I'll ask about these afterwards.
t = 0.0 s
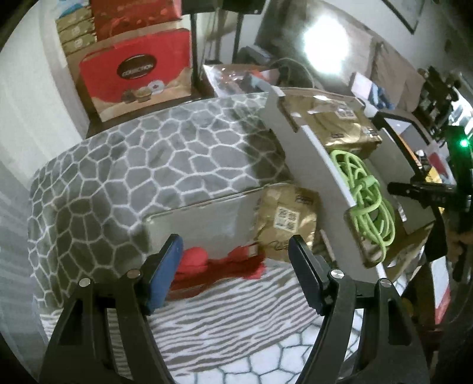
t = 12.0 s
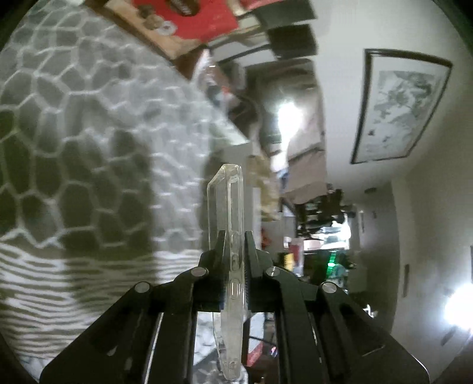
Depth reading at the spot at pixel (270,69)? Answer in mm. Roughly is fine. around 893 millimeters
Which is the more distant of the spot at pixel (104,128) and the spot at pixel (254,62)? the spot at pixel (254,62)
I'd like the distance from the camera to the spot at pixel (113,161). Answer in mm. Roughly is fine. around 128 millimeters
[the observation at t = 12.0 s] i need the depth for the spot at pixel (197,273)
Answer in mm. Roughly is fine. around 80 millimeters
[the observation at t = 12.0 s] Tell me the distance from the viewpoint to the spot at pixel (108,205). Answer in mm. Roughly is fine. around 121 millimeters
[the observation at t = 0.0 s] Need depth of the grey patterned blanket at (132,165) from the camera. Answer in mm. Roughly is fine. around 191 millimeters
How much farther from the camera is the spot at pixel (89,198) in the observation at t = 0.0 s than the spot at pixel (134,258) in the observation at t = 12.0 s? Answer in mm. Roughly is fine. 31 millimeters
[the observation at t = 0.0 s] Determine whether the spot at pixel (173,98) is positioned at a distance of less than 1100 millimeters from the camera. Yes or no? yes
